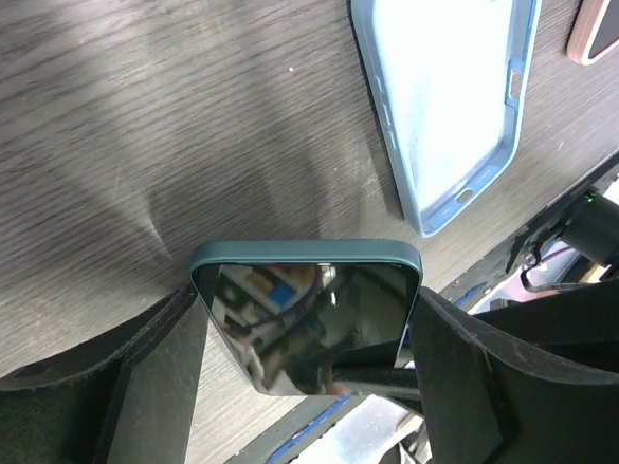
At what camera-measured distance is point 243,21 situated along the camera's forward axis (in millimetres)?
102

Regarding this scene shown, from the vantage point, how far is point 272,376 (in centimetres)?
19.5

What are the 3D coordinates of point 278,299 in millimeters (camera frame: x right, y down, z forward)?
(-10, 22, 138)

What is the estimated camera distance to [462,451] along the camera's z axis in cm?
8.4

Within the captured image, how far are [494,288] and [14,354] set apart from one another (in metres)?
0.46

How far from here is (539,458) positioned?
60 mm

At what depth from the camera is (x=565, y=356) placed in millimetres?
154

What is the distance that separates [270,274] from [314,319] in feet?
0.11

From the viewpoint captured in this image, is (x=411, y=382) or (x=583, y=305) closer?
(x=583, y=305)

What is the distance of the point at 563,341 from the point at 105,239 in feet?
0.52

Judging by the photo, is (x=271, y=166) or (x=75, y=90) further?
(x=271, y=166)

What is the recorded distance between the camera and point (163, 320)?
0.10m

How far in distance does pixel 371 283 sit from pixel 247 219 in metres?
0.05

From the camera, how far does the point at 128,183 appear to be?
109 millimetres

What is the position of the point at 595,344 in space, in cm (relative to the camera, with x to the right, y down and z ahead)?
(10.1, 4.0, 14.3)

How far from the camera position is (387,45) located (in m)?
0.13

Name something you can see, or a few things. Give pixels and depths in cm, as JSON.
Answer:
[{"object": "phone", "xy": [307, 316], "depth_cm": 14.7}, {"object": "blue case", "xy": [449, 88], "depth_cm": 16.9}, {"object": "table", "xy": [135, 110], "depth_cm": 9.9}]

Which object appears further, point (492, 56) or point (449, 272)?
point (449, 272)
